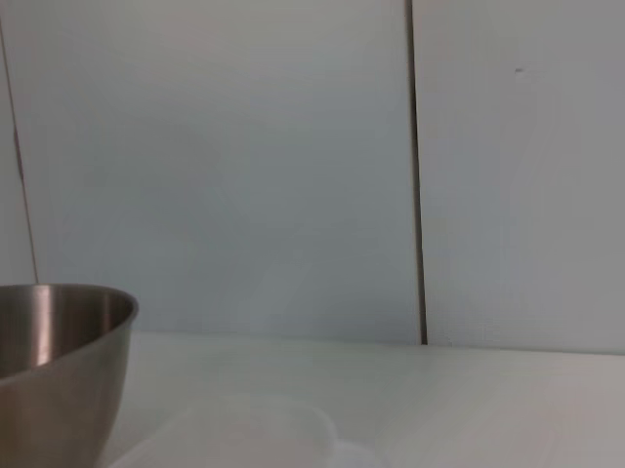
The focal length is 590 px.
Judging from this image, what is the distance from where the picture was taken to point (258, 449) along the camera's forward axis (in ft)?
1.114

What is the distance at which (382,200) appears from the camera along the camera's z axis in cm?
47.1

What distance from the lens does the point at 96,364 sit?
0.863 ft

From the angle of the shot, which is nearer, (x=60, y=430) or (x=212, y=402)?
(x=60, y=430)

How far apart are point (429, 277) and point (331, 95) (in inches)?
6.48

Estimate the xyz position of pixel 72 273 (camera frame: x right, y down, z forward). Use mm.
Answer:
(-249, 39, 603)

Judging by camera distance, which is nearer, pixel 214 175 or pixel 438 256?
pixel 438 256

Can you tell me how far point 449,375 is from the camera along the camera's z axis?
16.68 inches

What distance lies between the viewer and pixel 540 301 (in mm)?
444

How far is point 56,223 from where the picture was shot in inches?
23.56

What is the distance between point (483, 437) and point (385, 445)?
56mm

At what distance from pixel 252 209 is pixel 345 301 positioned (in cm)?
11.4

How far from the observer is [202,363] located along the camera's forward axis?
1.593 feet

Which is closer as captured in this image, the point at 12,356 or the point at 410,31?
the point at 12,356

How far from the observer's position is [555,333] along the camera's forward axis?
0.446 metres

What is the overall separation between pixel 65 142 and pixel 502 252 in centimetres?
41.5

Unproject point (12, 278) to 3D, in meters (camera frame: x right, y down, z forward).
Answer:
(-0.326, 0.046, 0.636)

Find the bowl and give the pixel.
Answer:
(59, 361)
